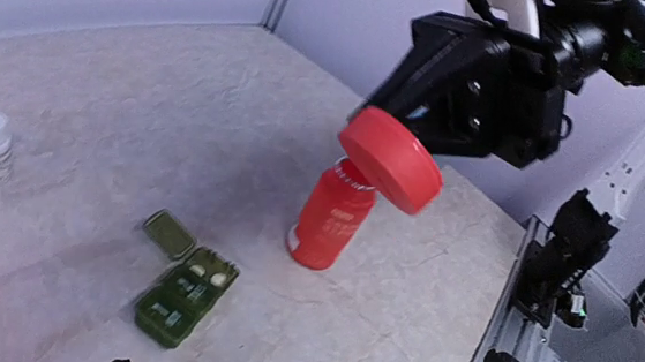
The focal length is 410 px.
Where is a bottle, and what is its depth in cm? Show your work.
Location: (340, 202)
Edges: (308, 201), (356, 231)
Span in pixels = √((356 − 308)² + (231 − 201)²) = 57 px
True span ≈ 5.0 cm
Depth = focal length × true span / span in pixels = 410 × 5.0 / 57 = 36.0 cm
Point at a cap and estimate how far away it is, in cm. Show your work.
Location: (391, 158)
Edges: (353, 119), (432, 198)
Span in pixels = √((432 − 353)² + (198 − 119)²) = 112 px
True span ≈ 4.9 cm
Depth = focal length × true span / span in pixels = 410 × 4.9 / 112 = 17.9 cm
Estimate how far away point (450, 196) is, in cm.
61.6
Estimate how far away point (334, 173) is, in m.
0.341
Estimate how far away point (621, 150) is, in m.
0.575
